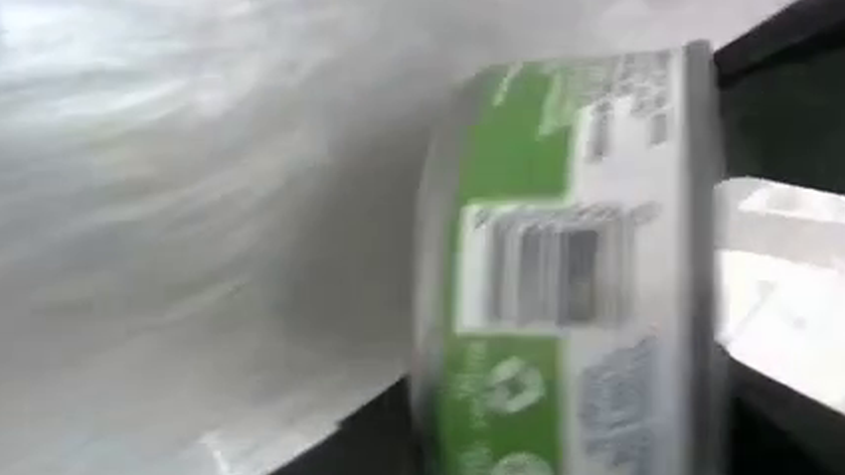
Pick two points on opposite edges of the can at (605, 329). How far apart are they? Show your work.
Physical size ≈ 3.3 cm
Opposite edges: (416, 329), (712, 329)
Size in the image = 712 - 416 = 296 px
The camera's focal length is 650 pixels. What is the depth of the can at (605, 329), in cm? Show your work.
Distance = focal length × physical size / size in the image = 650 × 3.3 / 296 = 7.2 cm
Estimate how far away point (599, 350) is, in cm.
6.8
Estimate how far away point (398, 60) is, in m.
0.11
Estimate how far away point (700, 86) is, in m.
0.08
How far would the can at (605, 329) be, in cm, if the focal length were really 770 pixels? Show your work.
Distance = focal length × physical size / size in the image = 770 × 3.3 / 296 = 8.6 cm
